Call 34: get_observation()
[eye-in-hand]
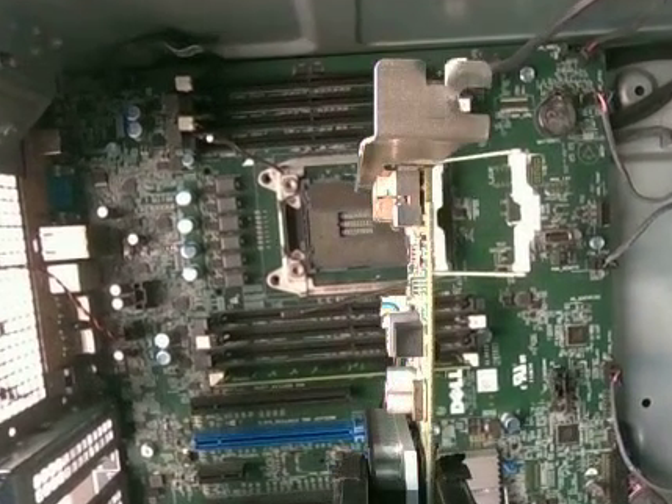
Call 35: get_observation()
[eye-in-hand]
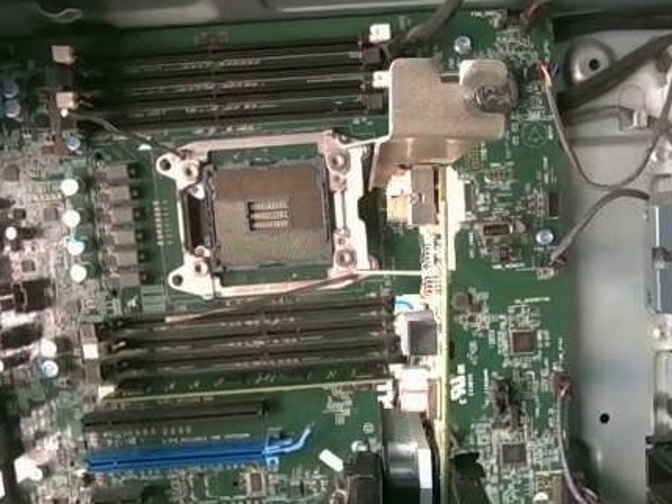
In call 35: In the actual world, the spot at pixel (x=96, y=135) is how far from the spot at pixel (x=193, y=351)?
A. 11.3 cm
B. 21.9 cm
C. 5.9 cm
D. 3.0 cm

A. 11.3 cm

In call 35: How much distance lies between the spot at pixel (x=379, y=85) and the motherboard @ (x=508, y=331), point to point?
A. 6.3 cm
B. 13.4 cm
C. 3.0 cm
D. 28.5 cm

B. 13.4 cm

